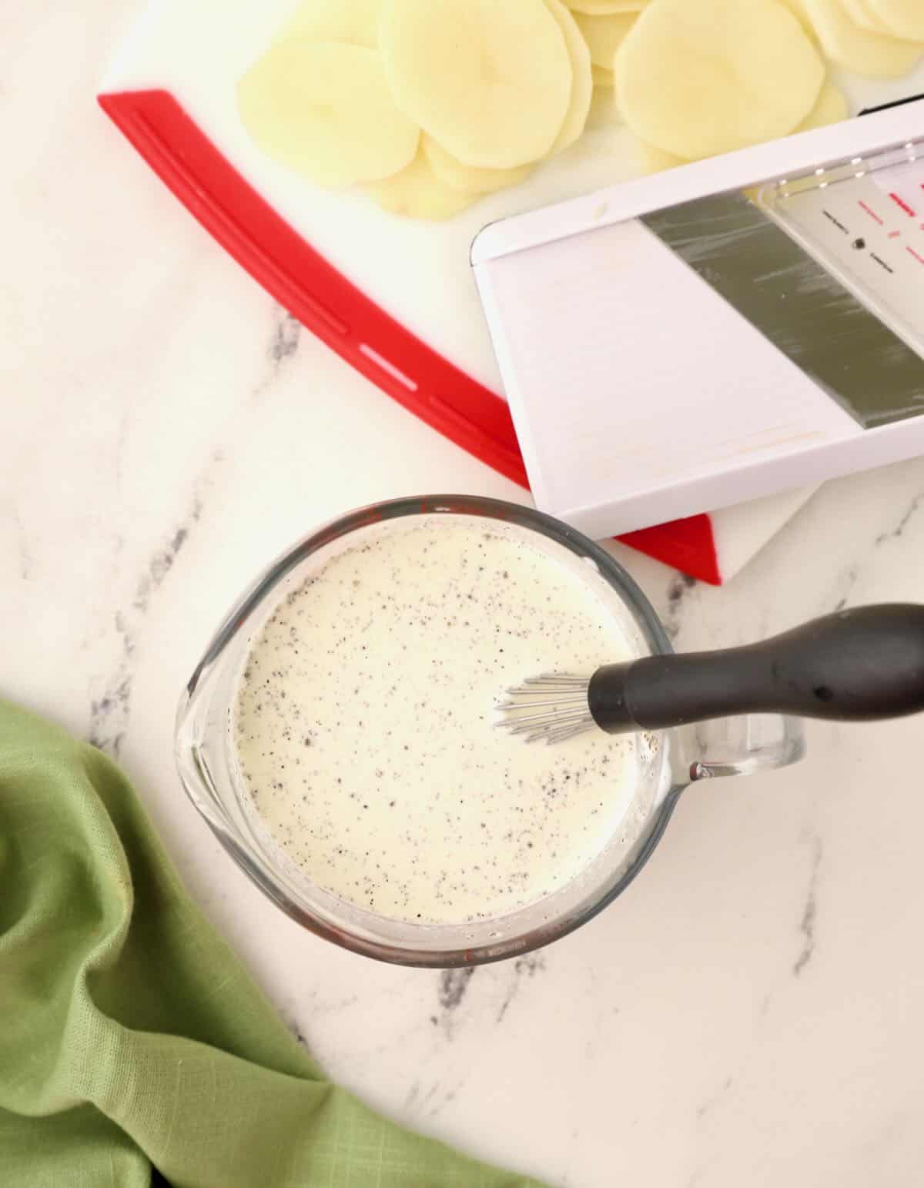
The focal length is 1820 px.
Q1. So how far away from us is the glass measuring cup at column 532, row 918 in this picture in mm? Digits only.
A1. 575

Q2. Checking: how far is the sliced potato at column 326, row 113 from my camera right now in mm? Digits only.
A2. 583

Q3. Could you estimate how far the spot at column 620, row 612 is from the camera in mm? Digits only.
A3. 566

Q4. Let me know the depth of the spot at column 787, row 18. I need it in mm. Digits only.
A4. 578

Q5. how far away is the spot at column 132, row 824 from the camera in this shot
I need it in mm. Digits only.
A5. 610

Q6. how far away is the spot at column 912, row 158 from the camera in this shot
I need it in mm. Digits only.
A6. 570

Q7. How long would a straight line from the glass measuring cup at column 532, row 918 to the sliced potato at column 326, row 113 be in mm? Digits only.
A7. 265

